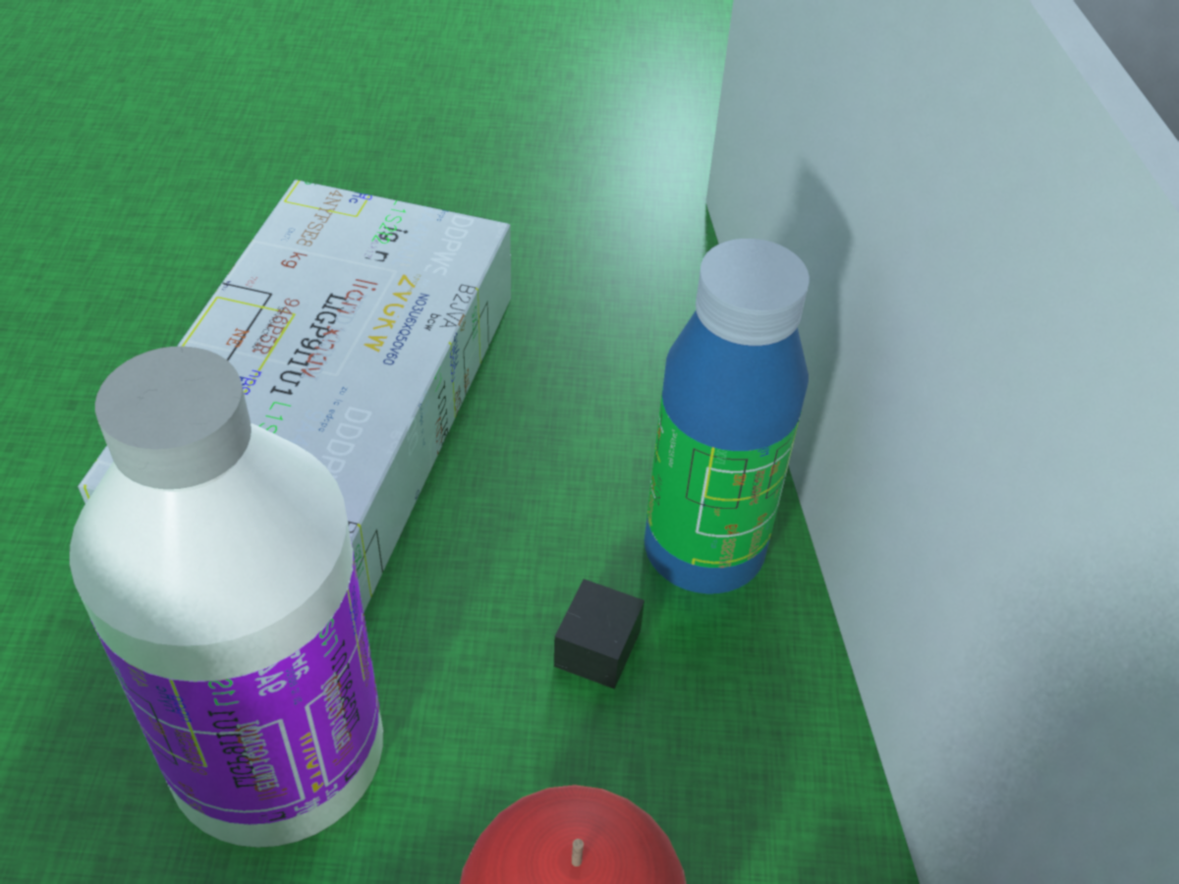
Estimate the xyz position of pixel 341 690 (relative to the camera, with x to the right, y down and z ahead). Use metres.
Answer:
(-0.064, 0.064, 0.326)

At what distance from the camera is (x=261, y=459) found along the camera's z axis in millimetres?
282

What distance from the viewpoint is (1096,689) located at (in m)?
0.252

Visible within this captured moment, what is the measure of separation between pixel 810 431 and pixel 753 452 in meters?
0.070

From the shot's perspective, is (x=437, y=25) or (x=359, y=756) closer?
(x=359, y=756)

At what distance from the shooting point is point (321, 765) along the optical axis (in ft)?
1.112

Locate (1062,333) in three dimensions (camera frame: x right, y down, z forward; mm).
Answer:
(96, -22, 255)

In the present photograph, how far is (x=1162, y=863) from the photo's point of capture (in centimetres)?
23.3

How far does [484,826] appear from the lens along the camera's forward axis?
1.201 feet

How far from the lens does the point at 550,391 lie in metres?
0.483

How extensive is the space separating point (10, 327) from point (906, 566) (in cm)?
35.7

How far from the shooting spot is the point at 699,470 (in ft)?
1.243

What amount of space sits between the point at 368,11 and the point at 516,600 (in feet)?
1.251

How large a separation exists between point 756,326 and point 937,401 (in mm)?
52

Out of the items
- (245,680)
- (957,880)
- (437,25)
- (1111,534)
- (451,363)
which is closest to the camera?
(1111,534)

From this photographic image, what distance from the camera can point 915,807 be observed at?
1.179 feet

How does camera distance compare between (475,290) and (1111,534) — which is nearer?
(1111,534)
